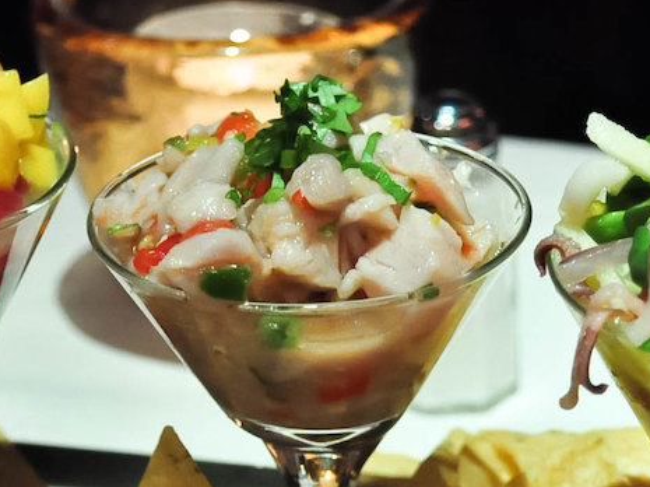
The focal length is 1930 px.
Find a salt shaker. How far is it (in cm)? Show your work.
Location: (496, 302)
Endpoints: (460, 91), (480, 407)
Apparent size = sqrt((480 - 460)^2 + (407 - 91)^2) = 317 px
True size: about 8.0 cm
Depth = focal length * true size / apparent size = 1930 * 8.0 / 317 = 48.7 cm
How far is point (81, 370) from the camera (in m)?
0.521
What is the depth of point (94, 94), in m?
0.503
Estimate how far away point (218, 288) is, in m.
0.343
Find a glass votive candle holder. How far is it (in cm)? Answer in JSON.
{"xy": [218, 32], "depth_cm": 52.9}
